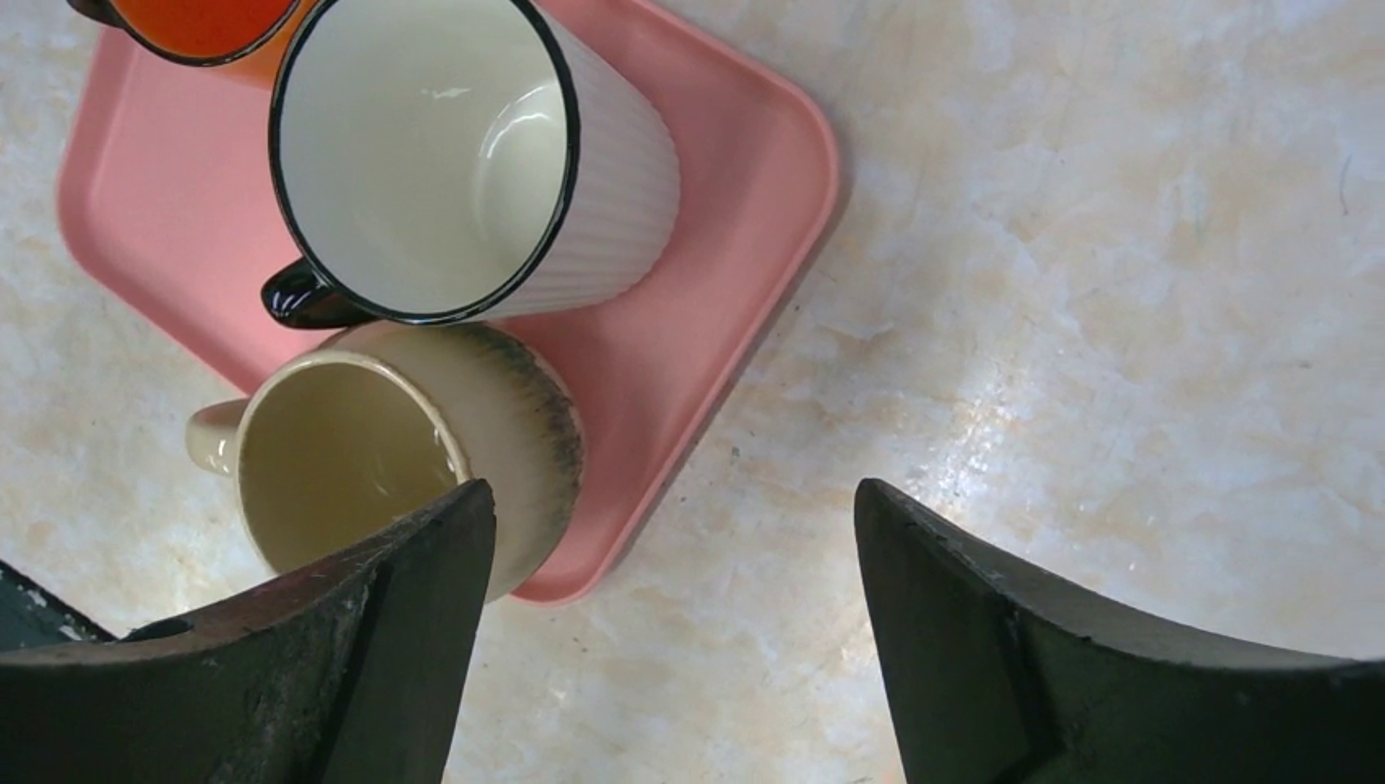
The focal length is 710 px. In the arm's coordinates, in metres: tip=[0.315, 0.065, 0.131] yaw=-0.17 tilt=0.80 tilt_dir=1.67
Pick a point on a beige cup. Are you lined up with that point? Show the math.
Beige cup: pixel (343, 469)
Spot straight below the gripper: (761, 420)
Gap right in the image ≈ -0.133 m
Gap up in the image ≈ -0.016 m
Image right, in the arm's axes = (cos(yaw), sin(yaw)) = (cos(-0.17), sin(-0.17)) = (0.986, -0.169)
Image up, in the arm's axes = (-sin(yaw), cos(yaw)) = (0.169, 0.986)
Move = gap right × image right + gap up × image up = -0.133 × (0.986, -0.169) + (-0.016) × (0.169, 0.986) = (-0.134, 0.007) m
New position = tip + move = (0.315, 0.065) + (-0.134, 0.007) = (0.181, 0.072) m
Length of the move = √((-0.134)² + 0.007²) = 0.134 m
Lined up (within 0.02 m)? 0.134 ≥ 0.02, so no
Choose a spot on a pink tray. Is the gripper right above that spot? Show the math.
Pink tray: pixel (175, 236)
Spot straight below the gripper: (761, 420)
Gap right in the image ≈ -0.270 m
Gap up in the image ≈ 0.072 m
Image right, in the arm's axes = (cos(yaw), sin(yaw)) = (cos(-0.17), sin(-0.17)) = (0.986, -0.169)
Image up, in the arm's axes = (-sin(yaw), cos(yaw)) = (0.169, 0.986)
Move = gap right × image right + gap up × image up = -0.270 × (0.986, -0.169) + 0.072 × (0.169, 0.986) = (-0.254, 0.117) m
New position = tip + move = (0.315, 0.065) + (-0.254, 0.117) = (0.061, 0.182) m
Length of the move = √((-0.254)² + 0.117²) = 0.280 m
Lined up (within 0.02 m)? 0.280 ≥ 0.02, so no
